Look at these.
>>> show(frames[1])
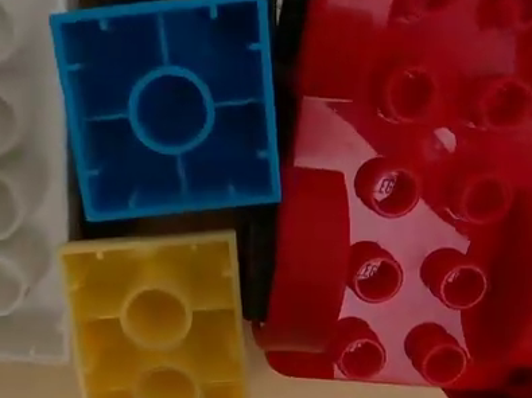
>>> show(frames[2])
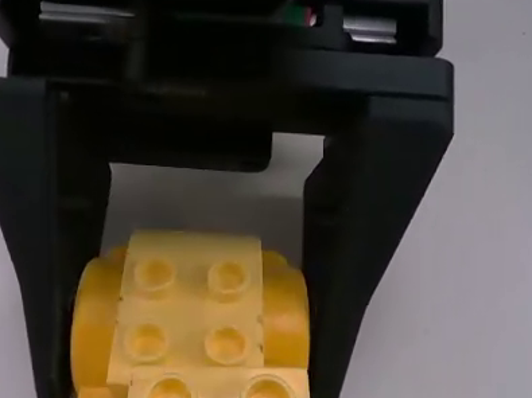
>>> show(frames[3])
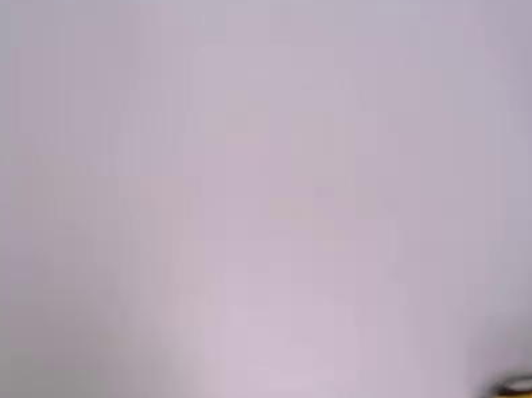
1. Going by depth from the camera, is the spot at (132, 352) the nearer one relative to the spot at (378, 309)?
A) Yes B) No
A
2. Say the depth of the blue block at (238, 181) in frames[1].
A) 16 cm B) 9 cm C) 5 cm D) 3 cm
B
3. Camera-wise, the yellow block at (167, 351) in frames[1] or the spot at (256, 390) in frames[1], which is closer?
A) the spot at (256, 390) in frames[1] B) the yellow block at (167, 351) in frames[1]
B
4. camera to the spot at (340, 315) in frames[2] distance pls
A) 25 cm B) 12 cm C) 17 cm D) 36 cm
B
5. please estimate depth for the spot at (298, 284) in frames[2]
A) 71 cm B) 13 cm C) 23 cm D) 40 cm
B
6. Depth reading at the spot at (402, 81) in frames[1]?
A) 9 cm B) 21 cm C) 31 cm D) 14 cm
A
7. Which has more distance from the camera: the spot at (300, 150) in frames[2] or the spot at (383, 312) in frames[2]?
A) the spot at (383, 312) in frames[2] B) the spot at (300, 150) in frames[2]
B
